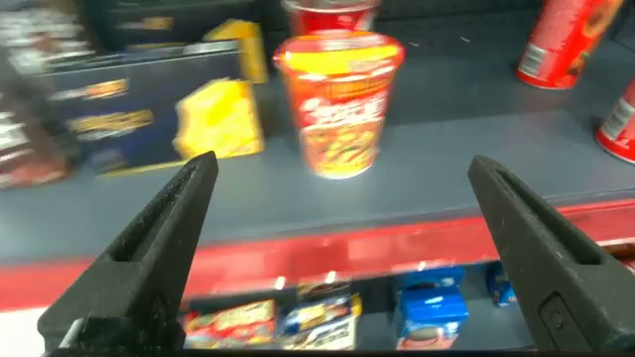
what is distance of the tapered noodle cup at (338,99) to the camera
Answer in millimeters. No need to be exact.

~234 mm

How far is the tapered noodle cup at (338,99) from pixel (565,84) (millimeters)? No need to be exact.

~337 mm

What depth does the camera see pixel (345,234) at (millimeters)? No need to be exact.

~267 mm

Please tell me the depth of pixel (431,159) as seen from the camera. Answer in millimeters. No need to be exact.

~319 mm

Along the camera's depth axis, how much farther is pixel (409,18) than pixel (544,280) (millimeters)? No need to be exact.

~365 mm

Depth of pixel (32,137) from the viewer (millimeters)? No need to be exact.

~280 mm

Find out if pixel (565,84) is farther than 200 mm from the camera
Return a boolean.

True

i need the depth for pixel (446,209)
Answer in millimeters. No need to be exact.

~273 mm

